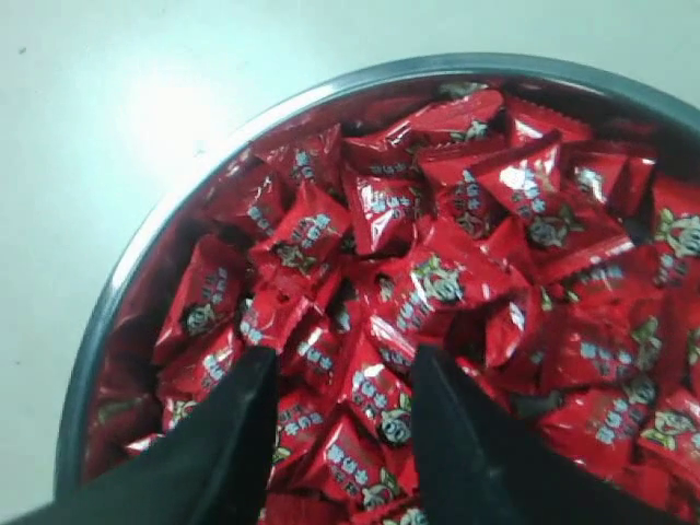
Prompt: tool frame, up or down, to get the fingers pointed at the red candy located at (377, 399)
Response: Down.

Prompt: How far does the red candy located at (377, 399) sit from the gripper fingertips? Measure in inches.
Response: 1.9 inches.

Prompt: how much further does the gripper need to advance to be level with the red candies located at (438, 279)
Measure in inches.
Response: 1.8 inches.

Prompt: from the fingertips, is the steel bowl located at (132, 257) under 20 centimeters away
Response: Yes.

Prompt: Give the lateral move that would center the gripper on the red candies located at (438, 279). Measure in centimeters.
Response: 2.8 centimeters right.

